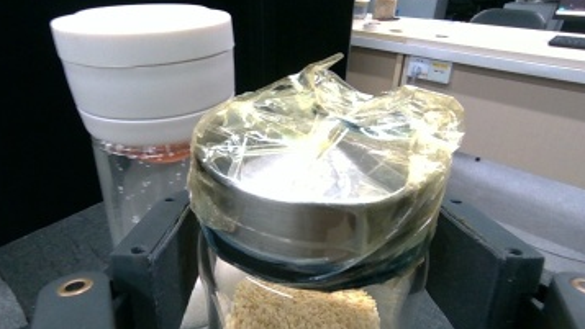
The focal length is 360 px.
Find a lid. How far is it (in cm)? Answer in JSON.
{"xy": [143, 35], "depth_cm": 10.1}
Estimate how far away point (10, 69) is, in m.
0.94
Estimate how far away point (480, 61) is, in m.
1.29
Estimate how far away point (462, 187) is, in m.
1.87
